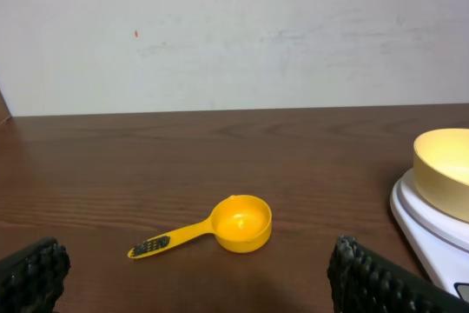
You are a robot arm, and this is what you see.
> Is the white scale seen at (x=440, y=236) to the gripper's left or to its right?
Right
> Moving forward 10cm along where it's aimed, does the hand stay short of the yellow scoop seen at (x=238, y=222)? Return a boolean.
True
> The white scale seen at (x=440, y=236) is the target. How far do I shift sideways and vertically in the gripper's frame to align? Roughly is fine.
0.22m to the right; 0.10m down
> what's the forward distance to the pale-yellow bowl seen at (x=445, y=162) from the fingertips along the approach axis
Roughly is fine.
0.20m
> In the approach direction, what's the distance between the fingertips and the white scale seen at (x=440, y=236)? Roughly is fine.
0.13m
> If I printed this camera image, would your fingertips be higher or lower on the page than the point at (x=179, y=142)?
Lower
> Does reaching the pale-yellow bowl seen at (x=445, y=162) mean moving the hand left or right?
Right
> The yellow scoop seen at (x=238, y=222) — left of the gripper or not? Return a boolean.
False
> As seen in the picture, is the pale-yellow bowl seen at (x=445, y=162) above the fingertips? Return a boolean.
True
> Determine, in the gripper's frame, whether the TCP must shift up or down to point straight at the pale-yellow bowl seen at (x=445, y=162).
Down
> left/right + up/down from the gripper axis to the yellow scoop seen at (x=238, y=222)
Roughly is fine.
0.04m to the right; 0.14m down
